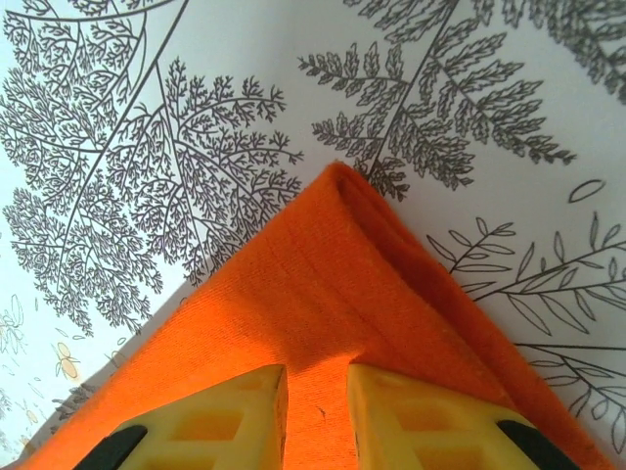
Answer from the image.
Operator: What's the camera's distance to the spot at pixel (572, 359)? Round it.
Robot: 7 centimeters.
Operator: Is the separation between the spot at pixel (495, 139) and the camera under 3 centimeters? (Y/N)
Robot: N.
Operator: Which of the spot at pixel (101, 153) and the spot at pixel (606, 432) is at the front, depth-wise?
Robot: The spot at pixel (606, 432).
